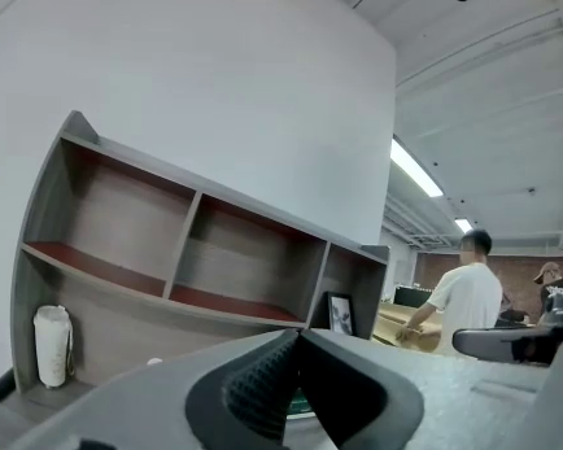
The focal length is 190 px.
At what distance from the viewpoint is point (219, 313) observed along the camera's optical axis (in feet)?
1.17

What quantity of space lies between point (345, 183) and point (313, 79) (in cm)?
41.9

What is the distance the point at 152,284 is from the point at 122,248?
0.12m

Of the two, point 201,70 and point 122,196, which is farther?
point 201,70

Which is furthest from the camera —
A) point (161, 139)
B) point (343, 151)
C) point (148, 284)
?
point (343, 151)

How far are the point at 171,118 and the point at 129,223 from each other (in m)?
0.28

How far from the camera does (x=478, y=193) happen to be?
2175 mm

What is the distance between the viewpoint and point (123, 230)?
0.39 m

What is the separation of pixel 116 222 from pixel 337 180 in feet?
2.15

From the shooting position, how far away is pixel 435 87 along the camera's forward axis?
4.032 ft

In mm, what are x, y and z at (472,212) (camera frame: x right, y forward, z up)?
(3449, 2634, 285)

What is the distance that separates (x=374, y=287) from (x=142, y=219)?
0.68m

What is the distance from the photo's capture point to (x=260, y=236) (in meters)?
0.53

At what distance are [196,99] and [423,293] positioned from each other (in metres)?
2.92

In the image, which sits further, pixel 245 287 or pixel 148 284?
pixel 245 287

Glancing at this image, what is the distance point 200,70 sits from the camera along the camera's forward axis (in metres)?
0.47

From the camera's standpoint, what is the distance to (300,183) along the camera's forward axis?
591 mm

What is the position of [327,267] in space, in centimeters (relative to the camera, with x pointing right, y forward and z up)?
(14.9, 61.4, -13.9)

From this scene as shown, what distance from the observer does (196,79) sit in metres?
0.47

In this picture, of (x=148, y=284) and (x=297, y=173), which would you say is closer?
(x=148, y=284)

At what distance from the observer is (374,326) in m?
0.52

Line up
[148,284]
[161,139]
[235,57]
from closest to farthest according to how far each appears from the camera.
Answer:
[148,284], [161,139], [235,57]

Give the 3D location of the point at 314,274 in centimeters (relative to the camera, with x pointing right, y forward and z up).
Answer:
(8.0, 46.5, -12.1)
